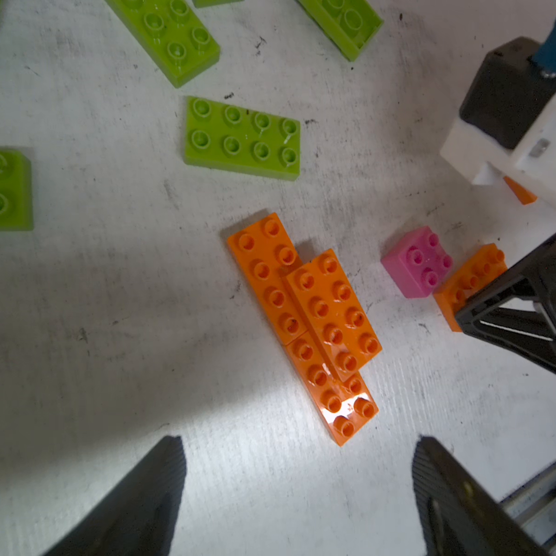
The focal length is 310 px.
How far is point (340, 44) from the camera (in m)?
0.197
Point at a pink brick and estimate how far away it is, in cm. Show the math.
Position in the image: (417, 263)
Edges: (401, 238), (435, 287)
Size in the image = sqrt((435 - 401)^2 + (287 - 238)^2) = 60 px
Actual size: about 3.5 cm
Distance = focal length * actual size / size in the image = 310 * 3.5 / 60 = 18.1 cm
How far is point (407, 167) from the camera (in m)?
0.217
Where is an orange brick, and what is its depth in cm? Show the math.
Position in the image: (484, 265)
Edges: (444, 316), (496, 245)
Size in the image = sqrt((496 - 444)^2 + (316 - 245)^2) = 88 px
Actual size: about 6.4 cm
Distance = focal length * actual size / size in the image = 310 * 6.4 / 88 = 22.5 cm
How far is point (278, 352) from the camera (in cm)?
17.6
